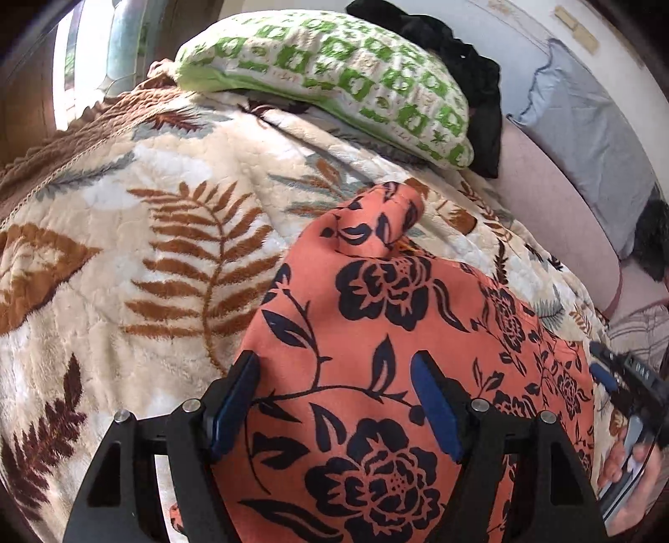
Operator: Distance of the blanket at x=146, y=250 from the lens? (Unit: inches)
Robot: 5.7 in
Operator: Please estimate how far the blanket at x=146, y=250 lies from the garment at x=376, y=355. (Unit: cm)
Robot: 16.6 cm
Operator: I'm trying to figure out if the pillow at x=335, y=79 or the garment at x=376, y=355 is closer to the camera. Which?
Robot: the garment
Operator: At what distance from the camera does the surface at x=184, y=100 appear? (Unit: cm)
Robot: 26.9 cm
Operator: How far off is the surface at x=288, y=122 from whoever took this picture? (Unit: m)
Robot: 0.277 m
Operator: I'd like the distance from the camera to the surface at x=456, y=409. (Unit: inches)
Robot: 2.8 in
